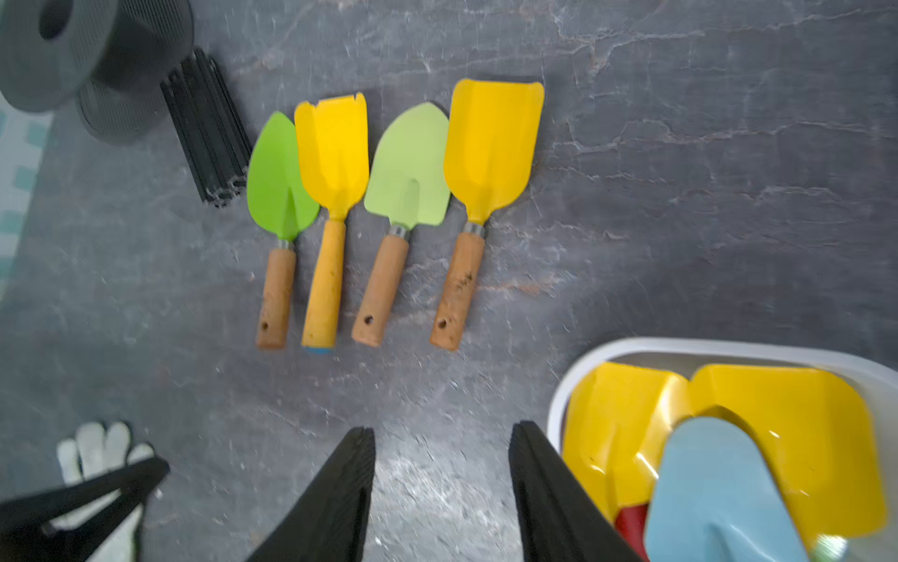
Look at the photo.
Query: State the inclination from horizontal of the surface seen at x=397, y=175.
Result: ~7°
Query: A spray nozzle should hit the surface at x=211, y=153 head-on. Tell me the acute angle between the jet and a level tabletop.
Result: ~89°
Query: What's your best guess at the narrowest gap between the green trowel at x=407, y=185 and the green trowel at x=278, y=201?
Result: ~2 in
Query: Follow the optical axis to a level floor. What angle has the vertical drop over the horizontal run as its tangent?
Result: ~76°
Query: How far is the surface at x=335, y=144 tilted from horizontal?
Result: ~17°
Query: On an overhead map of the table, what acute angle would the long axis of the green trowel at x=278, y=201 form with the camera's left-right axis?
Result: ~74°
